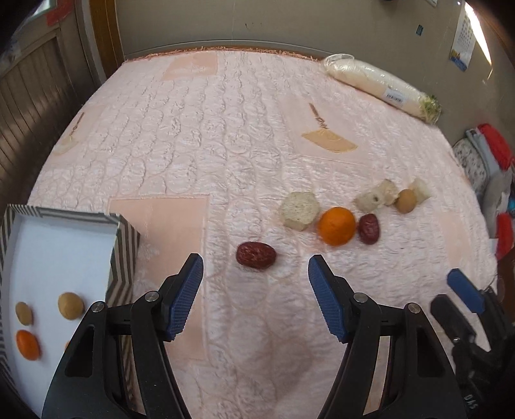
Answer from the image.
[request] Suppose a half-photo thumbnail must include the brown longan. Which half, right or left, should it show?
(A) right
(B) left
[reply] A
[request] Which side of the dark red jujube needs a block so the brown longan can't slide sideways into it, right or left, from the camera's view?
(A) left
(B) right
[reply] B
[request] Which side should I shove the striped box at column 124, row 251 from, left or right, so it slides out of the frame across the more distant side edge?
(A) right
(B) left
[reply] B
[request] From which side should air be blown at the striped box at column 124, row 251 to move it toward the photo's middle, left or right?
(A) right
(B) left
[reply] B
